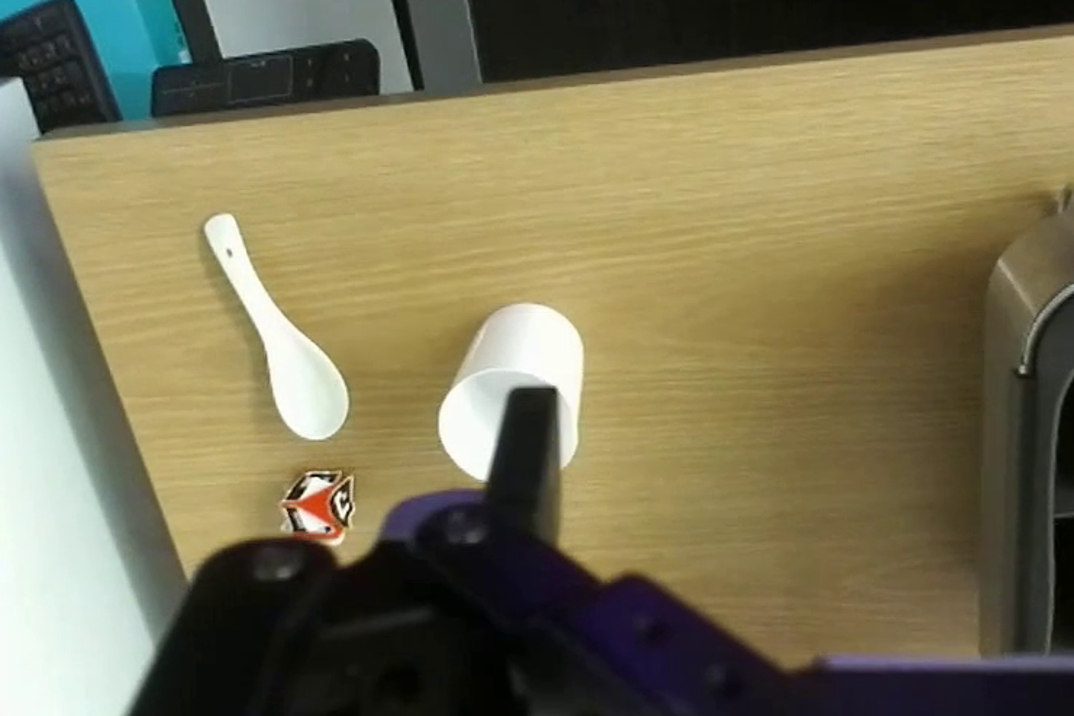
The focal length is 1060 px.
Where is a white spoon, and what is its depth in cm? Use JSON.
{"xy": [305, 377], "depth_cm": 62.3}
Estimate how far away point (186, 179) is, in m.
0.576
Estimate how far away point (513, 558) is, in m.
0.110
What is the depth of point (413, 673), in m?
0.114
